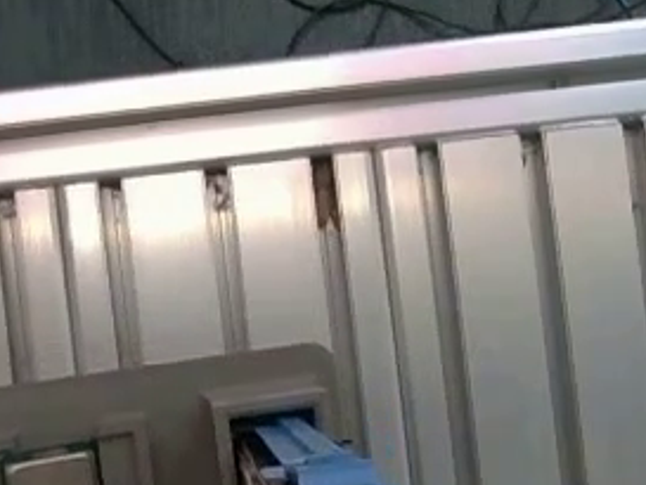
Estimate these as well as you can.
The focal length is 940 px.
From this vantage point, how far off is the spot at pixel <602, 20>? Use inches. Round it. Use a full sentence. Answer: The distance from the camera to the spot at pixel <602, 20> is 51 inches.
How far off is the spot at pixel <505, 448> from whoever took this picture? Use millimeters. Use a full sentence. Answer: The z-distance from the camera to the spot at pixel <505, 448> is 360 millimeters.
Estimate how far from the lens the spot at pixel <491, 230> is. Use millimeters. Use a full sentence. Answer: The distance between the lens and the spot at pixel <491, 230> is 366 millimeters.
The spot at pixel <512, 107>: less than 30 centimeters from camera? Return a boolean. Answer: False
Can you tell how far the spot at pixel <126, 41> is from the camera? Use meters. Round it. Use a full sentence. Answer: From the viewpoint of this photo, the spot at pixel <126, 41> is 1.19 meters away.
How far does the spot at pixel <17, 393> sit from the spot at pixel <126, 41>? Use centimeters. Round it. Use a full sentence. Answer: The distance of the spot at pixel <126, 41> from the spot at pixel <17, 393> is about 93 centimeters.
